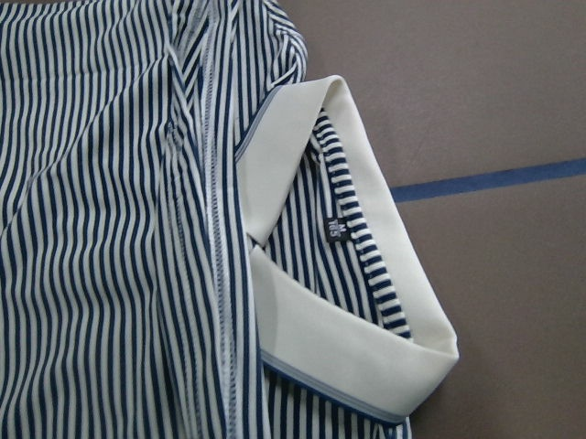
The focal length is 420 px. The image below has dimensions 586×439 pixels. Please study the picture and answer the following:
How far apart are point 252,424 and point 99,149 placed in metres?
0.186

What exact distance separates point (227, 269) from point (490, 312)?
0.442ft

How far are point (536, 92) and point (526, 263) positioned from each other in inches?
4.39

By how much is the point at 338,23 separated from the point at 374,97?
0.227 ft

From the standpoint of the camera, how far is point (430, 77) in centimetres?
27.3

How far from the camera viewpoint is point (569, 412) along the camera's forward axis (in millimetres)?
194

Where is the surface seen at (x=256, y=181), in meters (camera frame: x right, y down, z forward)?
(-0.021, -0.021, 0.241)

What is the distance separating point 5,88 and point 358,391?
0.313 meters

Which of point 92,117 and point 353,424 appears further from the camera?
point 92,117

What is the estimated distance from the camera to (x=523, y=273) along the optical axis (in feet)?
0.720

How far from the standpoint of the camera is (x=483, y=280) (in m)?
0.220

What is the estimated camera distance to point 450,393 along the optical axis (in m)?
0.202

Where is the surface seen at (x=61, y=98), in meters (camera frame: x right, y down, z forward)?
(-0.161, -0.083, 0.292)

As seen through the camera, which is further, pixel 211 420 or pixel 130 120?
pixel 130 120

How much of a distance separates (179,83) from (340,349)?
189 millimetres

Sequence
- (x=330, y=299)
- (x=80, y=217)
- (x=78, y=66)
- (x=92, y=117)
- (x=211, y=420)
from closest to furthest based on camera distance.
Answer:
(x=211, y=420) → (x=330, y=299) → (x=80, y=217) → (x=92, y=117) → (x=78, y=66)

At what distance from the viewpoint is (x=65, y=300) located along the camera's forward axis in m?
0.235

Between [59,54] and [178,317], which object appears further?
[59,54]

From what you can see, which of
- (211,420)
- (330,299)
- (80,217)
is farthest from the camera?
(80,217)

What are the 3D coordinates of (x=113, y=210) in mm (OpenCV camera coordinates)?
(-107, -4, 252)

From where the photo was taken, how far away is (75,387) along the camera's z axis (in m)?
0.217

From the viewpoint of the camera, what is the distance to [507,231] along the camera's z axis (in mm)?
229

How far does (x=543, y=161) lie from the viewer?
0.242 m
